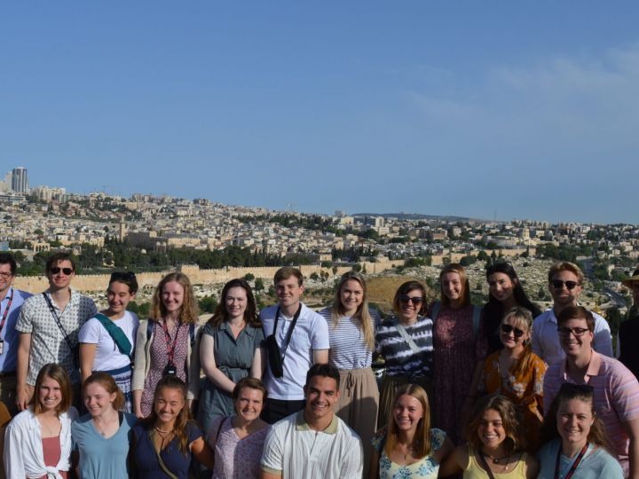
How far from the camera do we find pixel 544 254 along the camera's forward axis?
75.3 meters

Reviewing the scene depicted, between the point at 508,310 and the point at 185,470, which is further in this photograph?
the point at 508,310

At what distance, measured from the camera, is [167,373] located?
11.8ft

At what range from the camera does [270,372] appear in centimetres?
363

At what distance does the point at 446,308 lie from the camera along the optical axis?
3844 mm

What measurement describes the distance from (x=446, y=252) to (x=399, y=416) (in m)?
68.9

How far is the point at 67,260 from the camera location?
383 cm

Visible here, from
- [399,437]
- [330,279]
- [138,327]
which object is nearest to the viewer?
[399,437]

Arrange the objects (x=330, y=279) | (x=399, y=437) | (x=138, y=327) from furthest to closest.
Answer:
(x=330, y=279)
(x=138, y=327)
(x=399, y=437)

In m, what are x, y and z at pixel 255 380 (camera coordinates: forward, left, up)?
(3.09, 0.25, -0.54)

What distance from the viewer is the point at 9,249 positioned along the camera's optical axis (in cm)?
5295

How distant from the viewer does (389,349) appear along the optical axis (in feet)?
12.2

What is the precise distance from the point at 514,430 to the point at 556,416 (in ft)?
0.52

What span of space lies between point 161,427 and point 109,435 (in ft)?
0.66

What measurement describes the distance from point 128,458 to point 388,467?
1020mm

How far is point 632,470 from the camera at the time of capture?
115 inches

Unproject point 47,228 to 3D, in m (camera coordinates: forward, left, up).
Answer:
(75.34, 25.89, 1.05)

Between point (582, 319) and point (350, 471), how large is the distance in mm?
1027

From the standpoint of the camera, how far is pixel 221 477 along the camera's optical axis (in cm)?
306

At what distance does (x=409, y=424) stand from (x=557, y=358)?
0.90 metres

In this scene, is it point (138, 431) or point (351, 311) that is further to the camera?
point (351, 311)

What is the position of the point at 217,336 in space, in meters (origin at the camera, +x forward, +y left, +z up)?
(3.63, 0.46, -0.44)

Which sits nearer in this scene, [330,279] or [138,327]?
[138,327]
